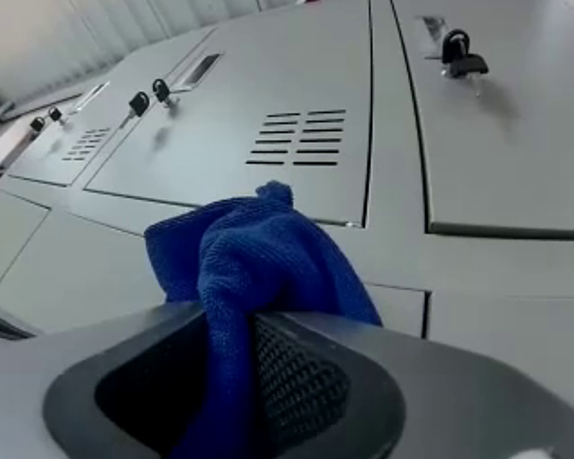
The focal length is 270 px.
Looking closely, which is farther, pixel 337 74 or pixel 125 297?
pixel 337 74

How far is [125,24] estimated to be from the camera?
1.287 metres

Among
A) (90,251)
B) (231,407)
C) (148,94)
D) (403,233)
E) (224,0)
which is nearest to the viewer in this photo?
(231,407)

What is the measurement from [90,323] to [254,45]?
36.2cm

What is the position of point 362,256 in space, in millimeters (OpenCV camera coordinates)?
(36, 13, 135)

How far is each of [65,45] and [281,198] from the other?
270.3 centimetres

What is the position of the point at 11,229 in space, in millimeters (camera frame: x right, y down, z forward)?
(-308, 20, 219)

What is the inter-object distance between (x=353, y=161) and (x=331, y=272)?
0.273 ft

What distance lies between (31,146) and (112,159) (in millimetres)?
308

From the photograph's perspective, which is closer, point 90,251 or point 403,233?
point 403,233

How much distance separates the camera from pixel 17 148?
218.4 centimetres

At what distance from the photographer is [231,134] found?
0.213 m

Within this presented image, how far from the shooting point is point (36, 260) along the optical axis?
18.3 centimetres

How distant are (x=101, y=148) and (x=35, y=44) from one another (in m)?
2.811

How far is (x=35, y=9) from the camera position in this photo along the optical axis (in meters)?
1.126

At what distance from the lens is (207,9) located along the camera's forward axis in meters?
1.186

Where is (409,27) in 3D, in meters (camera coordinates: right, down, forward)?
(0.144, -0.207, 0.238)

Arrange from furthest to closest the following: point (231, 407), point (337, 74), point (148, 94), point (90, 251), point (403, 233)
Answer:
point (148, 94), point (337, 74), point (90, 251), point (403, 233), point (231, 407)

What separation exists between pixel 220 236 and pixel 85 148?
0.980 feet

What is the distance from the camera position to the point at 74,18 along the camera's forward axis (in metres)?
1.236

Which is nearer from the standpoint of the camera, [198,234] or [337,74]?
[198,234]

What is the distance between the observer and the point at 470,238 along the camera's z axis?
0.125 metres

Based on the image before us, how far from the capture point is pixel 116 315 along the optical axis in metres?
0.145
